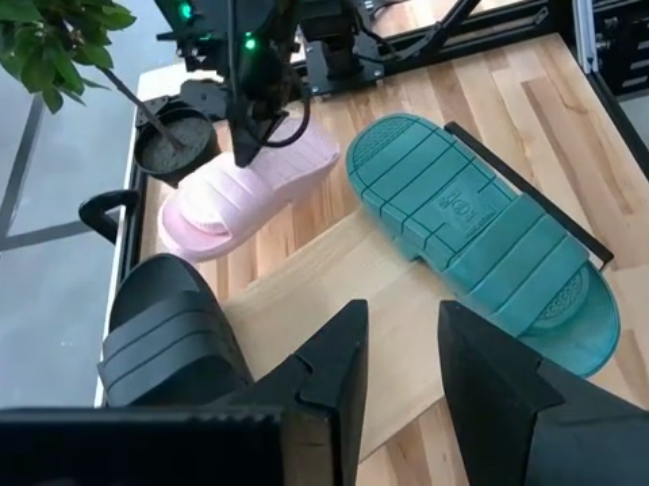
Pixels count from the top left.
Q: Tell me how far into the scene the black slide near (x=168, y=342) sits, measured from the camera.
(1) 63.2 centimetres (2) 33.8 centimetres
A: (2)
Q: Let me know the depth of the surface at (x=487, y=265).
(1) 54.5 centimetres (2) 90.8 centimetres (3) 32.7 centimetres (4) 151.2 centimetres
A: (3)
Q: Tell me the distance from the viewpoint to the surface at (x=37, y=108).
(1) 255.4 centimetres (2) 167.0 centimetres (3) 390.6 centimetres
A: (1)
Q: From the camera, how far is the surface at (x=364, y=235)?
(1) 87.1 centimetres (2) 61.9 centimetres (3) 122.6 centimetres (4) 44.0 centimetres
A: (4)
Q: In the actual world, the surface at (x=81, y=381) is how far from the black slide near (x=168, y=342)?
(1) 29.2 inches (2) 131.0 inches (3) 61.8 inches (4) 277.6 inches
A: (3)
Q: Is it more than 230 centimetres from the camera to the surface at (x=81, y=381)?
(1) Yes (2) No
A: (2)
